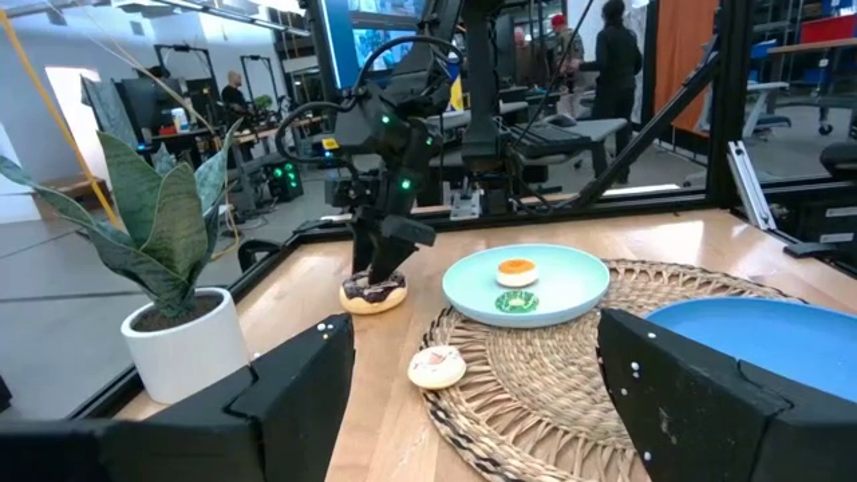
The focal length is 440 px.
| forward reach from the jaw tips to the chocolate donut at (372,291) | 36 centimetres. |
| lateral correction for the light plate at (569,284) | Right. |
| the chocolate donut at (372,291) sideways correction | Left: 8 centimetres. |
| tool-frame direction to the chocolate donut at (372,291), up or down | Down. |
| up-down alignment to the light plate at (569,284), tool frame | Down: 15 centimetres. |
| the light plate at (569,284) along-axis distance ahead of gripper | 35 centimetres. |
